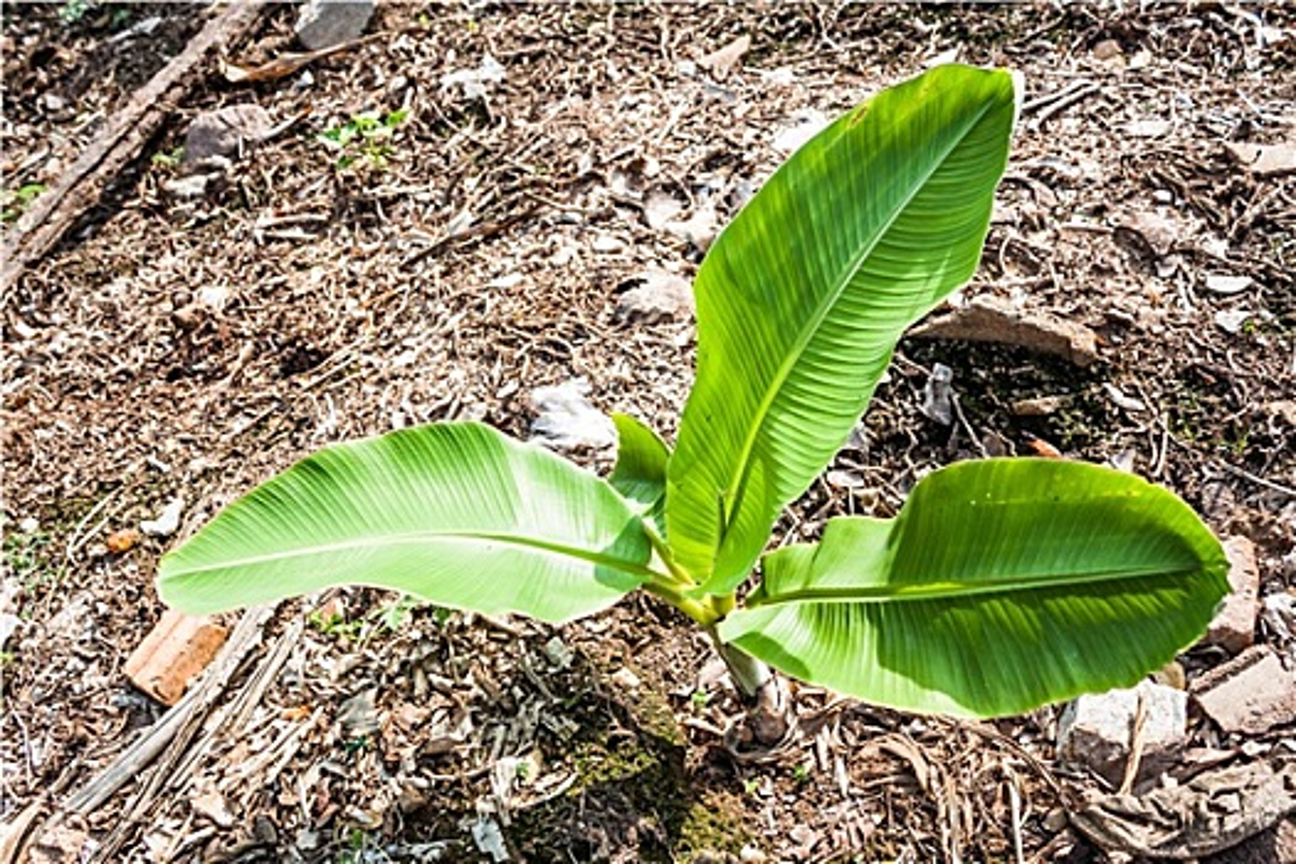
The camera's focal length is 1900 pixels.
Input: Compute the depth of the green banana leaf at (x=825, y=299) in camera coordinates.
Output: Around 5.8 ft
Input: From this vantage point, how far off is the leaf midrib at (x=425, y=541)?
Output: Around 5.7 ft
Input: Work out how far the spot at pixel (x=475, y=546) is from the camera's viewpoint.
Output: Around 5.8 ft
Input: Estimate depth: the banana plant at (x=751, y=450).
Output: Around 5.8 ft
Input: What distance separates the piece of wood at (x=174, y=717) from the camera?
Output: Around 6.8 ft
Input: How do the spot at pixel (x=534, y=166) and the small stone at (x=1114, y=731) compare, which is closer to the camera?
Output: The small stone at (x=1114, y=731)
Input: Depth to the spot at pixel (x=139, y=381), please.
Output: Around 8.2 ft
